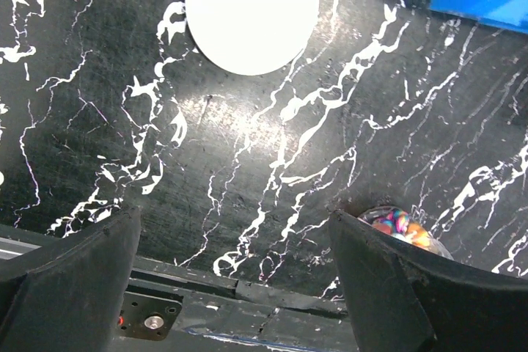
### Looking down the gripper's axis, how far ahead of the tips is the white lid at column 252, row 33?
13 centimetres.

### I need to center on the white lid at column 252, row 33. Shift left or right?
Right.

